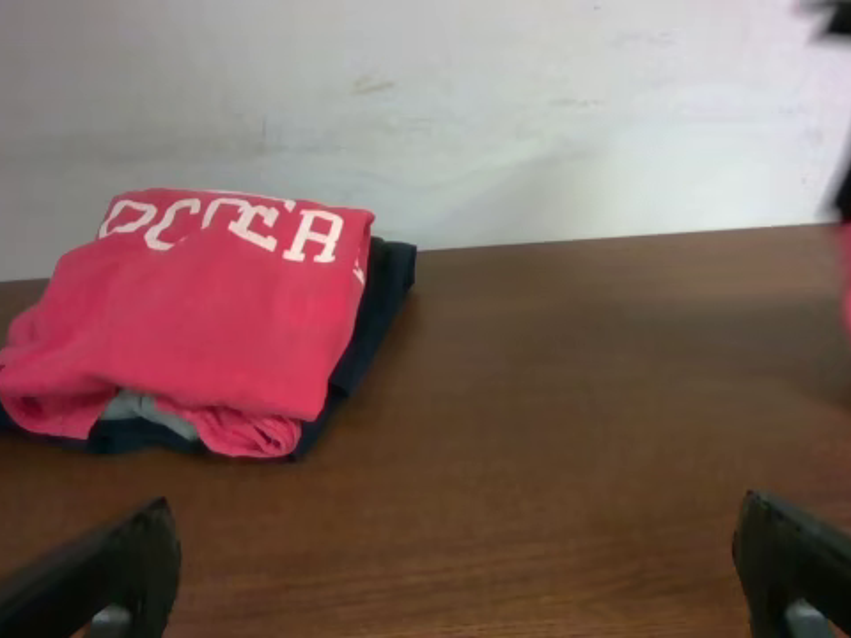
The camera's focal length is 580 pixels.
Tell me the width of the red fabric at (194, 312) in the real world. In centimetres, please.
About 19.7 centimetres.

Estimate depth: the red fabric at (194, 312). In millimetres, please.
About 343 millimetres.

